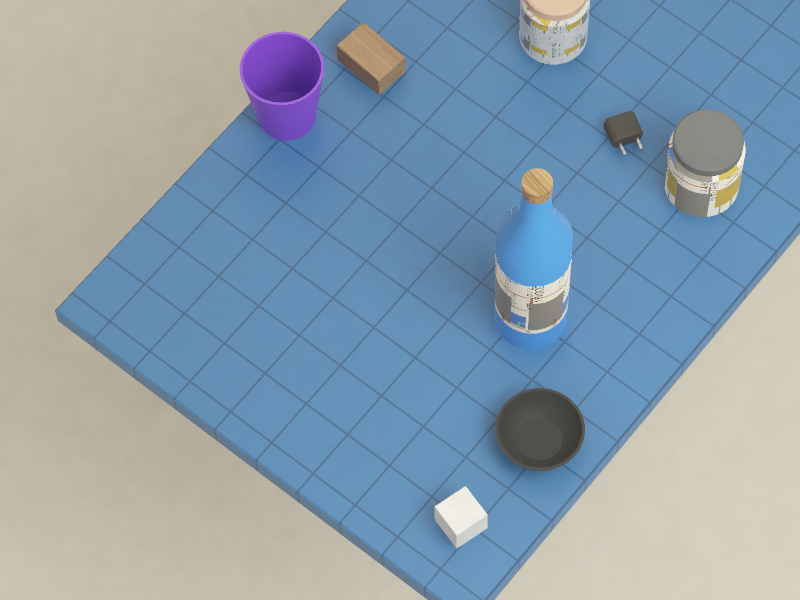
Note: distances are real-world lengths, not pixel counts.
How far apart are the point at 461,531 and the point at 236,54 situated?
51.94 inches

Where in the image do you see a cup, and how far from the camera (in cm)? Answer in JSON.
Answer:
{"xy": [283, 83], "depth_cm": 316.4}

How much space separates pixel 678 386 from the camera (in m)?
3.83

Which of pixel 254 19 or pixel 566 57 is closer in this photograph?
pixel 566 57

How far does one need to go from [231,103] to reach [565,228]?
1243mm

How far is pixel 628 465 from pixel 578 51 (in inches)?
30.97

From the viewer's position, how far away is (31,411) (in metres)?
3.84

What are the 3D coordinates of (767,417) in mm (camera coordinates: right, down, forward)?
(480, 154, 3814)

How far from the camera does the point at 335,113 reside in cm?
316.7

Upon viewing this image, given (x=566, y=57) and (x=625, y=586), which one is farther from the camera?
(x=625, y=586)

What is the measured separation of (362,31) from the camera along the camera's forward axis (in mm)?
3173

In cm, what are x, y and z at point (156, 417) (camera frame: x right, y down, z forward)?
(-32.0, 15.4, 383.1)

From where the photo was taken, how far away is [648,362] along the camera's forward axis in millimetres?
3032

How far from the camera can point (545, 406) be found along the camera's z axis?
3.00 meters

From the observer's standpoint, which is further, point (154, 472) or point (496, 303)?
point (154, 472)

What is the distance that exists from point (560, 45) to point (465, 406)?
0.42 m

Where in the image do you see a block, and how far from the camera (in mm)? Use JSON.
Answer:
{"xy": [371, 58], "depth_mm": 3158}

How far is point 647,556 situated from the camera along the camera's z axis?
3734mm

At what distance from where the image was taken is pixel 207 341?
3.05m
